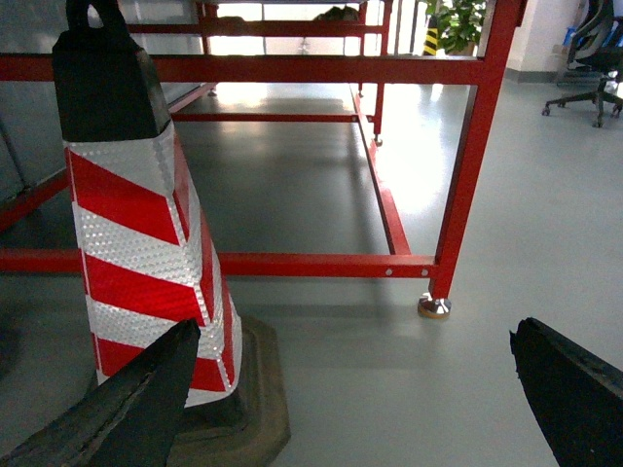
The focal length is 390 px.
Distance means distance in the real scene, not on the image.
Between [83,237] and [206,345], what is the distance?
0.225 meters

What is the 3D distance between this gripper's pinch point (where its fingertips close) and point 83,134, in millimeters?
447

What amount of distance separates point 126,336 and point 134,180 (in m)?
0.224

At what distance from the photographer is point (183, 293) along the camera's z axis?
0.528 m

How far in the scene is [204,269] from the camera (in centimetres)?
57.1

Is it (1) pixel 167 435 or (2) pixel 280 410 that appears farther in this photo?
(2) pixel 280 410

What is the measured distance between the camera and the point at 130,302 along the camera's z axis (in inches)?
20.38

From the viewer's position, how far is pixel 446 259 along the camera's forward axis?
85.3 cm

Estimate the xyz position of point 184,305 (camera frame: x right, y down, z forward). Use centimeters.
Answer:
(-18.4, 8.8, 53.5)

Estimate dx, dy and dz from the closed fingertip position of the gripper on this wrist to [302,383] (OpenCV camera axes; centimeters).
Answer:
(-4.1, 25.5, 65.9)

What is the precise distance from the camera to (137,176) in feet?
1.493

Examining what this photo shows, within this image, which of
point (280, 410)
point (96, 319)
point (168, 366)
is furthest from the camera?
point (280, 410)

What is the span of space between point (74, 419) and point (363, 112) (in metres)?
2.306

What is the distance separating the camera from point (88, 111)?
16.57 inches

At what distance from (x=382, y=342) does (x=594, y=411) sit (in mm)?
806

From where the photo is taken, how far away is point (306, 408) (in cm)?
71.4

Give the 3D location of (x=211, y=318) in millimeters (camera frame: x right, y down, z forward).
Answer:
(-155, 113, 567)

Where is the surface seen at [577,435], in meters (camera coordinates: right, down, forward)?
(0.053, 0.040, 0.080)

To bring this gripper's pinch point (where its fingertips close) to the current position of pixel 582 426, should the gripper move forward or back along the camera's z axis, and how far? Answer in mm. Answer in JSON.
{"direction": "back", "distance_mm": 23}

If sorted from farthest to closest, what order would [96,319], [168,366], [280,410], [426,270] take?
[426,270]
[280,410]
[96,319]
[168,366]

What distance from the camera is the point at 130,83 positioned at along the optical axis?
0.421 m

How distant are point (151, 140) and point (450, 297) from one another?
0.791 m

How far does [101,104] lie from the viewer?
42.0cm

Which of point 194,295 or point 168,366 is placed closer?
point 168,366

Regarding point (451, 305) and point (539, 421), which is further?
point (451, 305)

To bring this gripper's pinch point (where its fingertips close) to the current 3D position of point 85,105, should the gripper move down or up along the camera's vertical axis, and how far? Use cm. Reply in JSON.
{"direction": "up", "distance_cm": 17.0}

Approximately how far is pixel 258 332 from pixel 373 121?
58.96 inches
